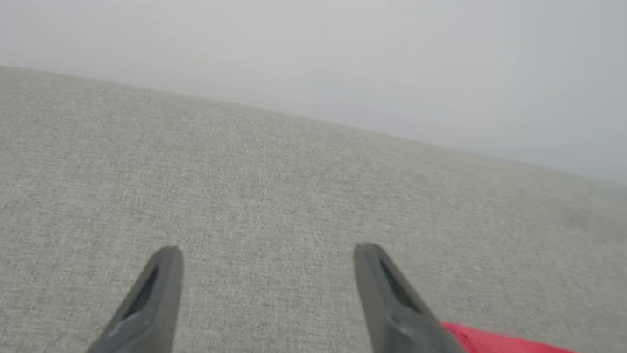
The estimated distance from the surface at (22, 135) to the surface at (48, 194) is 6.7 cm.
As the crow flies, the surface at (276, 350) to the surface at (431, 74) is 43.4 cm.
The surface at (373, 32) is at a depth of 49.1 cm.
The camera is separated from the surface at (431, 74) by 52.9 cm.
The surface at (22, 135) is farther from the camera than the surface at (499, 298) by 3.6 cm.
